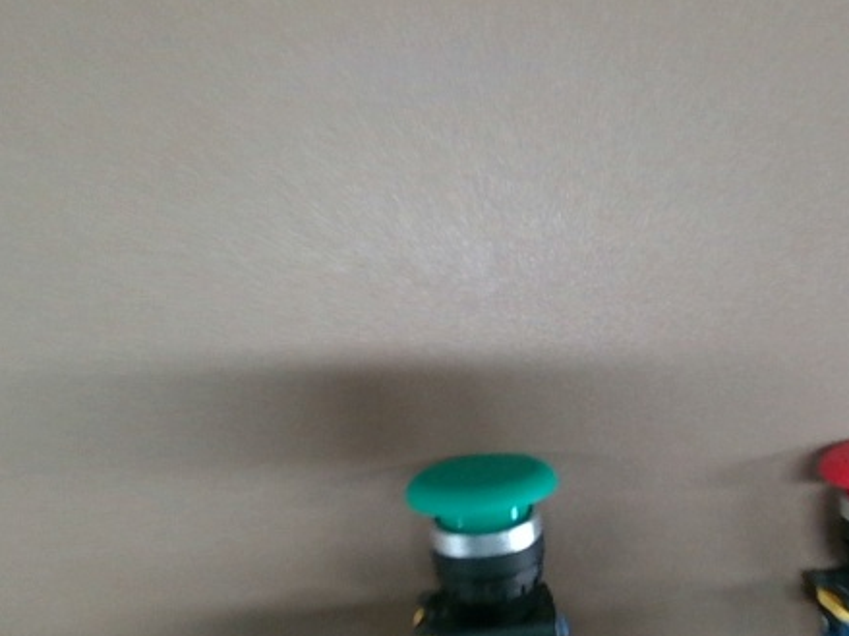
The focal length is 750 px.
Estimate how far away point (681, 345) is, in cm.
21.3
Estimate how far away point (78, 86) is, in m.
0.194
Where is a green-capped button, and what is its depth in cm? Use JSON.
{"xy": [484, 493], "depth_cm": 19.4}
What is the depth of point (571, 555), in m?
0.220
